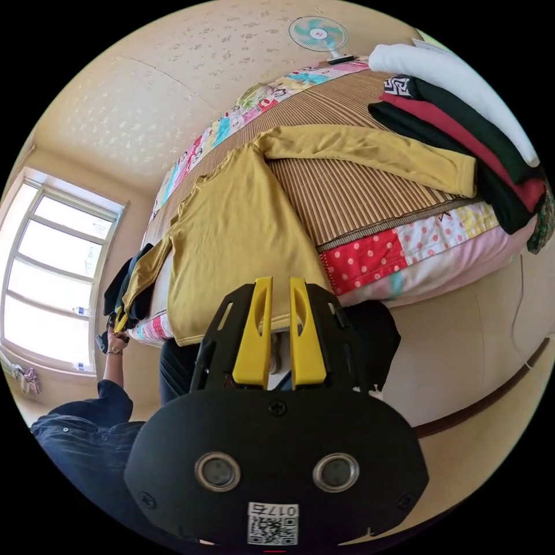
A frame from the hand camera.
point 214,238 vs point 150,299, which is further away
Reply in plain English.
That's point 150,299.
point 240,255 vs point 171,341, which is further away
Reply in plain English.
That's point 171,341.
point 204,212 vs point 287,192, which is further away
Reply in plain English.
That's point 204,212.
I'd like the distance from the camera to point 206,288. [inches] Reply in plain English.
It's roughly 14.8 in from the lens.
Checking: how far is point 206,288 from point 150,299, in inches? Reply in plain English.
Roughly 21.6 in.
